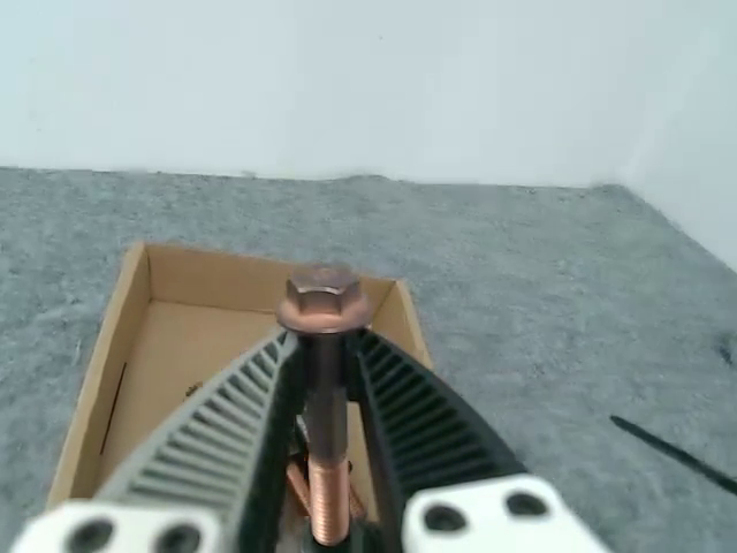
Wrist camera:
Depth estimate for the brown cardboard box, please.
The brown cardboard box sits about 0.29 metres away.
